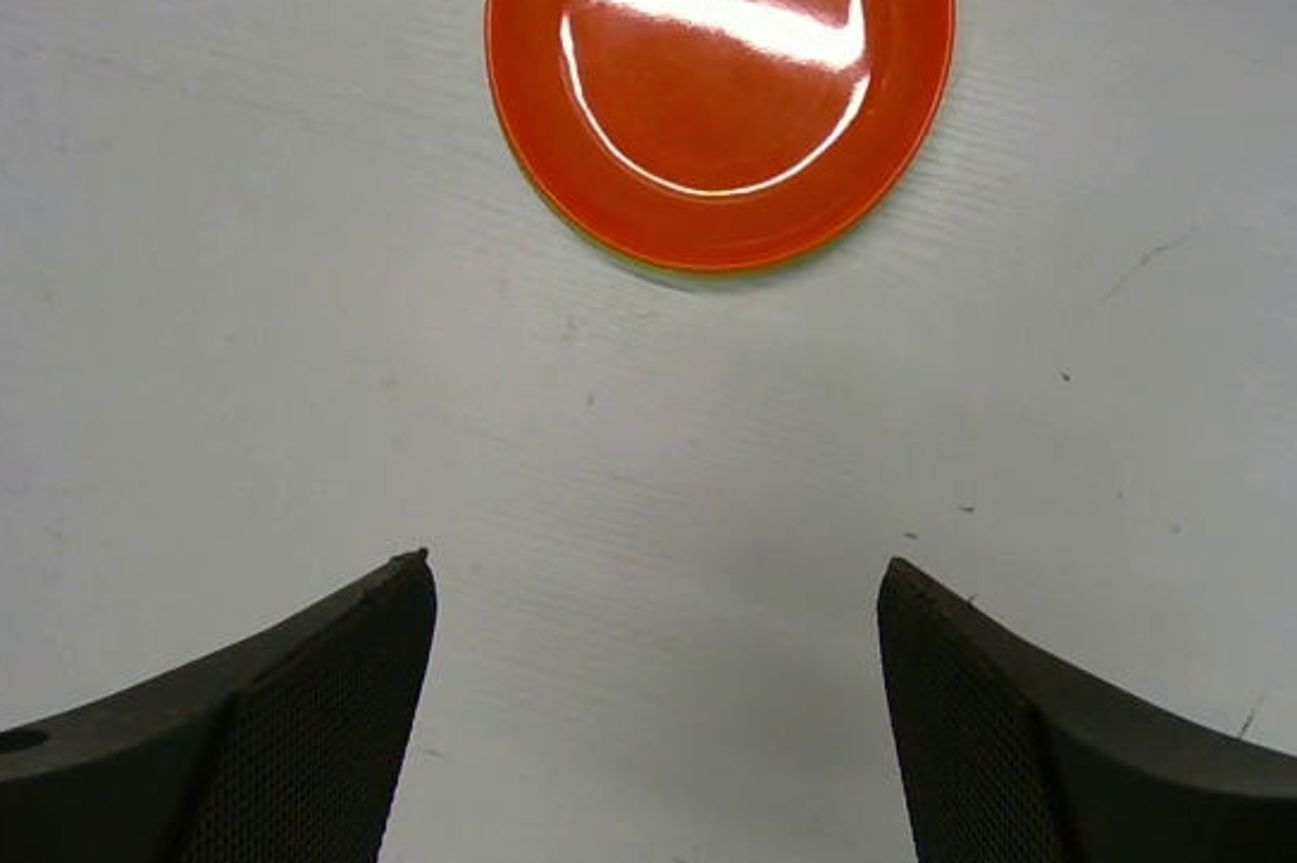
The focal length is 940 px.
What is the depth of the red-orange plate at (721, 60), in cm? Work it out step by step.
Real span: about 15.0 cm
Opposite edges: (492, 81), (942, 81)
Span in the image = 942 - 492 = 450 px
Distance = focal length * real span / span in the image = 940 * 15.0 / 450 = 31.3 cm
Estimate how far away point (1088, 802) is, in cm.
7.1
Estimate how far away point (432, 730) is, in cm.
37.6
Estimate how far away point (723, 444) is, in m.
0.343
